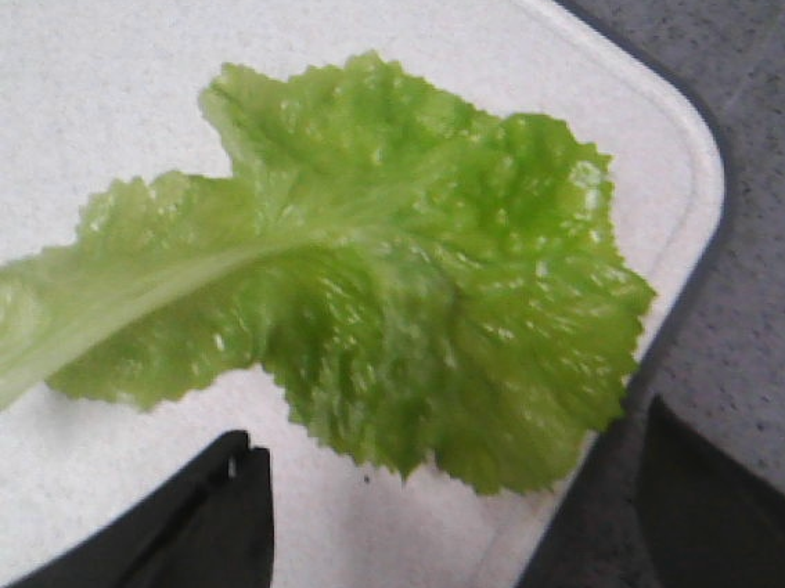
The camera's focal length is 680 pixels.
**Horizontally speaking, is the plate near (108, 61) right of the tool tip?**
no

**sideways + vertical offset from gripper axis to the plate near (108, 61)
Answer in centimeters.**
left 9.5 cm, up 6.3 cm

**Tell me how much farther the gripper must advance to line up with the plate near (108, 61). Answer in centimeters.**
10.2 cm

